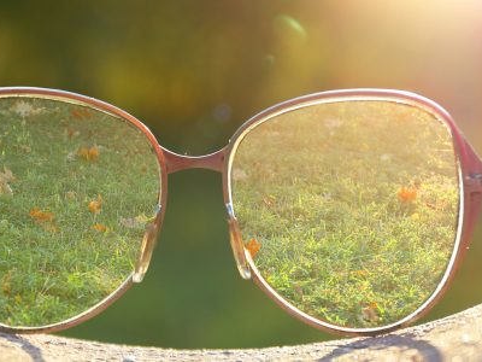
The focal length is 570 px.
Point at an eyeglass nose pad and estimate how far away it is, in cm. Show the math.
Position in the image: (147, 246)
Edges: (136, 281), (160, 205)
Apparent span = √((160 − 136)² + (281 − 205)²) = 80 px
True span ≈ 2.0 cm
Distance from the camera = focal length × true span / apparent span = 570 × 2.0 / 80 = 14.2 cm
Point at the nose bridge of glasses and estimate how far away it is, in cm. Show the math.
Position in the image: (193, 161)
Edges: (165, 162), (223, 161)
Apparent span = √((223 − 165)² + (162 − 161)²) = 58 px
True span ≈ 1.4 cm
Distance from the camera = focal length × true span / apparent span = 570 × 1.4 / 58 = 13.8 cm
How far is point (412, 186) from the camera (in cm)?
13.8
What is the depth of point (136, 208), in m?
0.144
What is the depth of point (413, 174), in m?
0.138
